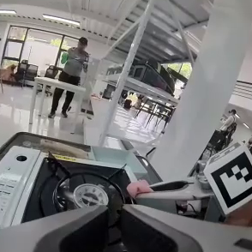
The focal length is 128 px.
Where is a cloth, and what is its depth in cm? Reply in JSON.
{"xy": [139, 189], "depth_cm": 22.4}
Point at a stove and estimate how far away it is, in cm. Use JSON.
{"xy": [10, 195], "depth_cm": 16.6}
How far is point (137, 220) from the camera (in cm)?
8.2
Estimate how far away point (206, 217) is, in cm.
13.2
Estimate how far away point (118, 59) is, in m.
1.92
